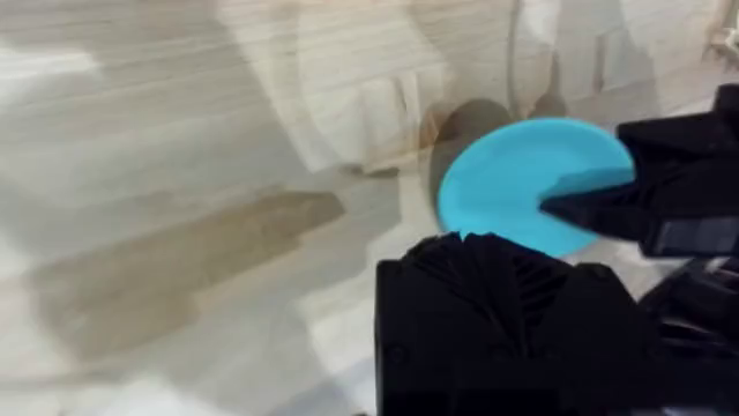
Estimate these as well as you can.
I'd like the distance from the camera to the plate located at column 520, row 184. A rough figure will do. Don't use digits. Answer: twenty-six centimetres
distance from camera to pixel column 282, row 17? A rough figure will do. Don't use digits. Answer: eighteen centimetres
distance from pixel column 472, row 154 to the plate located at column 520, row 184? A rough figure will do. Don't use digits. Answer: four centimetres
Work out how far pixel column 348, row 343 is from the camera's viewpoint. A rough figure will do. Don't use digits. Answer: twenty-eight centimetres
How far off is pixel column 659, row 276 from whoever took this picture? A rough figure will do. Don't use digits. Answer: fifty-seven centimetres
